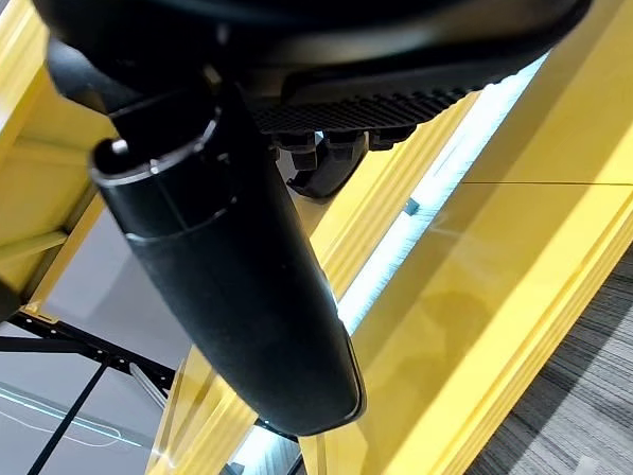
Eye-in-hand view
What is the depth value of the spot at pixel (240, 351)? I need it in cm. ~7.9 centimeters.
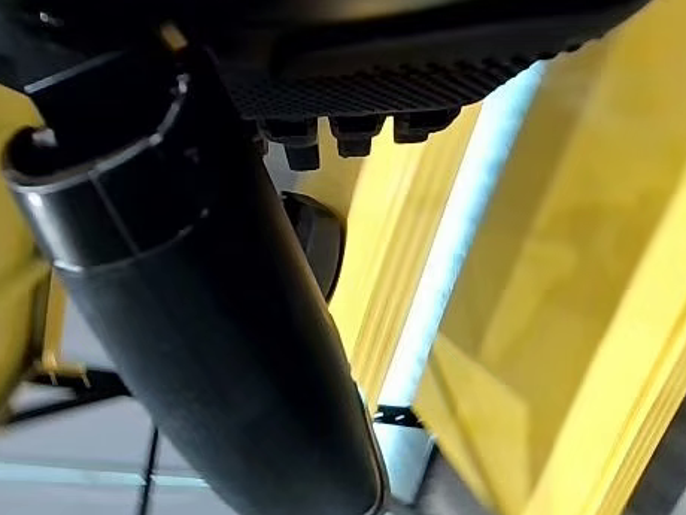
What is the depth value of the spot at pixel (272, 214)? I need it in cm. ~6.9 centimeters.
